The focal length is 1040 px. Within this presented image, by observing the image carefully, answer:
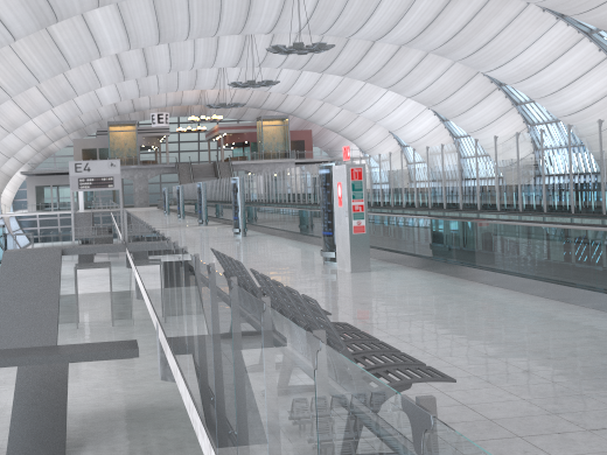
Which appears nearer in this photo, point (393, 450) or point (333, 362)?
point (393, 450)

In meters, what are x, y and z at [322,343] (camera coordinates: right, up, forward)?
(0.05, -0.31, 2.76)

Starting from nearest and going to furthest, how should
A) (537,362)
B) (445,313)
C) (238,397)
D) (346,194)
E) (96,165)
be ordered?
(238,397)
(537,362)
(445,313)
(346,194)
(96,165)

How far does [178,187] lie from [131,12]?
11483mm

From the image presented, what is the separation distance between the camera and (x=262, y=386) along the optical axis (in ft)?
12.9

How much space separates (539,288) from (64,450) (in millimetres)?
16660

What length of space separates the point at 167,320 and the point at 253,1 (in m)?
54.6

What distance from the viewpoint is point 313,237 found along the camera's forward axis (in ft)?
86.2

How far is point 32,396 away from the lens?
28362mm

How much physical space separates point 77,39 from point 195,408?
57155 mm

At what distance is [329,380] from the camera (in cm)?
270

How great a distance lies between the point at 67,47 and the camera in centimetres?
6194

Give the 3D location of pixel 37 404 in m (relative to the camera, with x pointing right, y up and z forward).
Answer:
(-7.15, -4.75, 27.98)

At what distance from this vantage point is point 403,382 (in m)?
5.29

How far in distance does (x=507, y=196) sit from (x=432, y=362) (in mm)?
9754

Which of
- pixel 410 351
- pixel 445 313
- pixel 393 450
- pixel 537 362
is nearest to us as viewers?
pixel 393 450

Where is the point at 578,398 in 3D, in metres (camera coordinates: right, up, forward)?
(1.80, -1.12, 6.88)

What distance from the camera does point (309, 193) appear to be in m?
34.7

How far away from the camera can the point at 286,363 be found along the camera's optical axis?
3.34 metres

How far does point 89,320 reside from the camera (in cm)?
5439

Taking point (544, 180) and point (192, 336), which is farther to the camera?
point (544, 180)

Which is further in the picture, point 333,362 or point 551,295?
point 551,295

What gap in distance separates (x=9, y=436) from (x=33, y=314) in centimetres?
314
